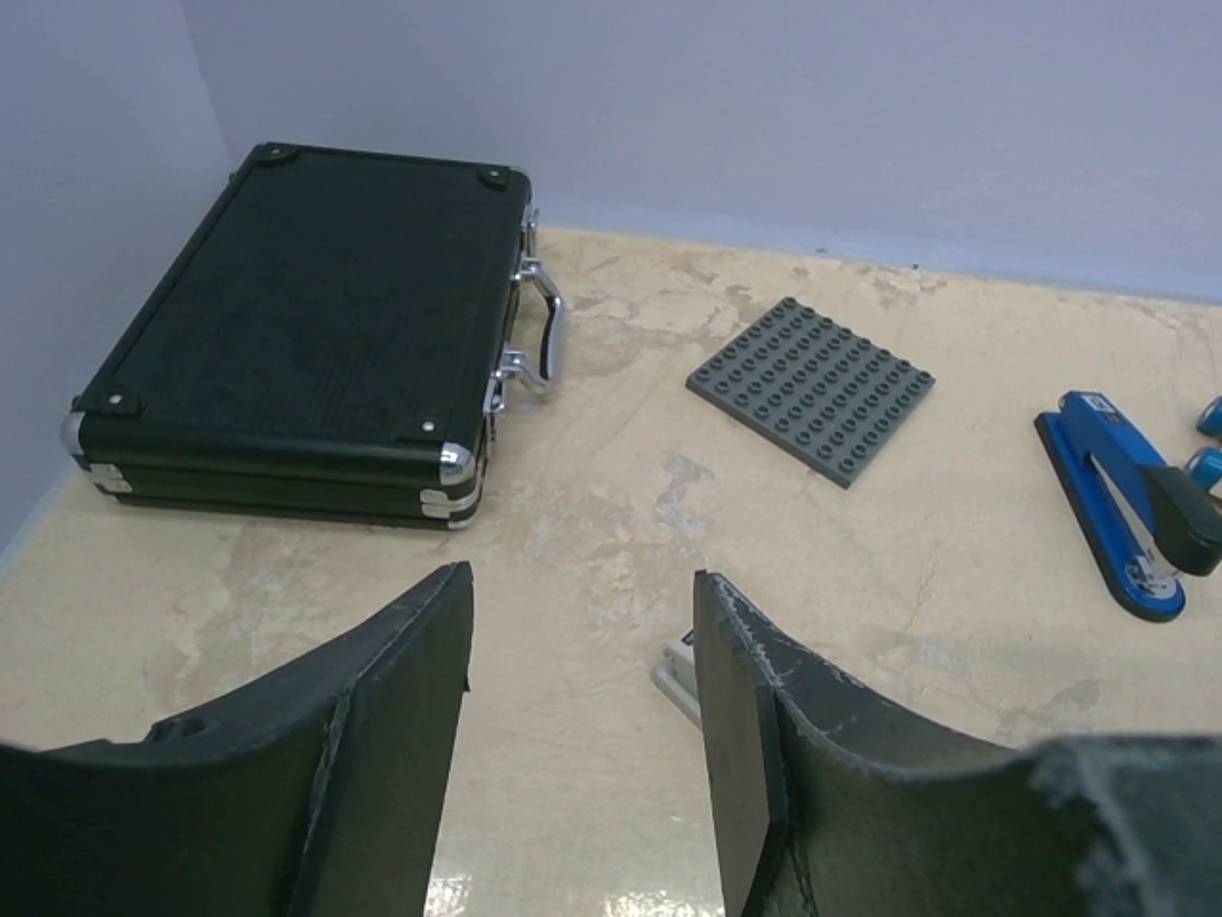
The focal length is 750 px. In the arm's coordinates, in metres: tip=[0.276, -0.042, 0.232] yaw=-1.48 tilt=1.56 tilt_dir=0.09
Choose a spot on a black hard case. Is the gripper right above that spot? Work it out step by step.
Black hard case: pixel (304, 306)
Going straight down, the gripper lands at: (564, 865)
Gap right in the picture ≈ -0.164 m
Gap up in the picture ≈ 0.278 m
Picture right, in the arm's axes = (cos(yaw), sin(yaw)) = (cos(-1.48), sin(-1.48)) = (0.091, -0.996)
Picture up, in the arm's axes = (-sin(yaw), cos(yaw)) = (0.996, 0.091)
Move = gap right · picture right + gap up · picture up = -0.164 · (0.091, -0.996) + 0.278 · (0.996, 0.091) = (0.262, 0.189) m
Target = tip + move = (0.276, -0.042) + (0.262, 0.189) = (0.538, 0.147) m
Distance to move = √(0.262² + 0.189²) = 0.323 m
Lined up (within 0.02 m)? 0.323 ≥ 0.02, so no
